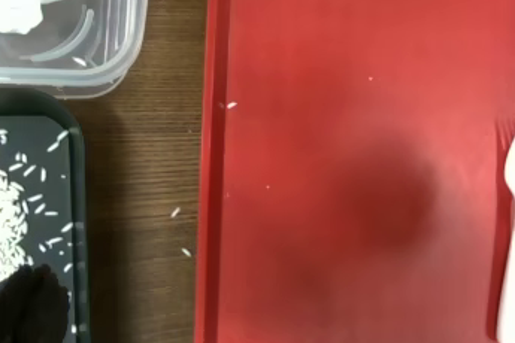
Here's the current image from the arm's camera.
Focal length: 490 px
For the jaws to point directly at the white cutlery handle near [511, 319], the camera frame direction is down.
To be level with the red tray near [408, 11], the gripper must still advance 243 mm.
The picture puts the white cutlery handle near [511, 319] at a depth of 329 mm.
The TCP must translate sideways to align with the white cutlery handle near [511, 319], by 147 mm to the right.
